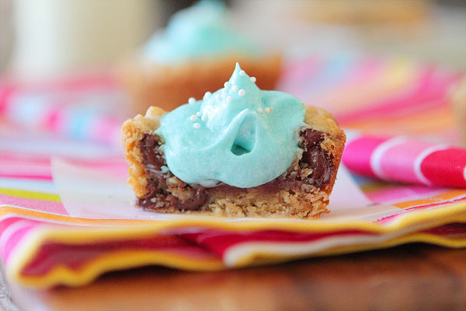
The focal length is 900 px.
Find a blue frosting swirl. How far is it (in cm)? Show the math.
Pixel: (233, 134)
Edges: (163, 148), (303, 119)
Size in pixels = √((303 - 163)² + (148 - 119)²) = 143 px
Actual size ≈ 3.9 cm
Depth = focal length · actual size / size in pixels = 900 · 3.9 / 143 = 24.5 cm
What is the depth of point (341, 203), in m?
0.26
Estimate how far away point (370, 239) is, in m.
0.22
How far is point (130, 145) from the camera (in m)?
0.25
